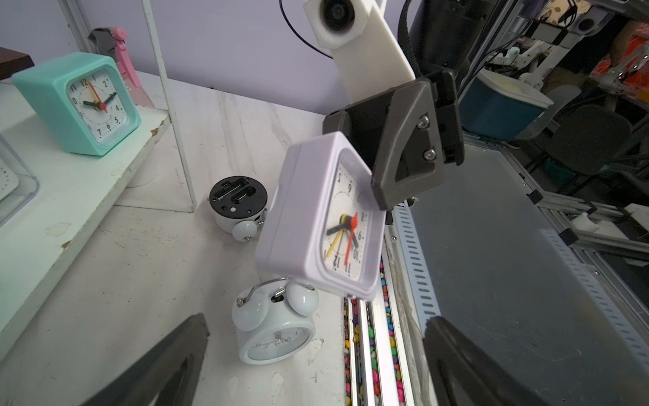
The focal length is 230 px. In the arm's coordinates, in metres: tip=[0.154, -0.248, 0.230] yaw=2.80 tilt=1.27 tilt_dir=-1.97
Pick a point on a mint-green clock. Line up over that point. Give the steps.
Mint-green clock: pixel (73, 89)
Going straight down, the gripper lands at: (283, 402)
Gap right in the image ≈ -0.189 m
Gap up in the image ≈ 0.146 m
Image right, in the arm's axes = (cos(yaw), sin(yaw)) = (cos(2.80), sin(2.80)) = (-0.942, 0.335)
Image up, in the arm's axes = (-sin(yaw), cos(yaw)) = (-0.335, -0.942)
Move = gap right · image right + gap up · image up = -0.189 · (-0.942, 0.335) + 0.146 · (-0.335, -0.942) = (0.129, -0.201) m
Target = tip + move = (0.154, -0.248) + (0.129, -0.201) = (0.283, -0.449) m
Length of the move = √(0.129² + (-0.201)²) = 0.239 m
Lined up before moving (within 0.02 m)? 0.239 ≥ 0.02, so no
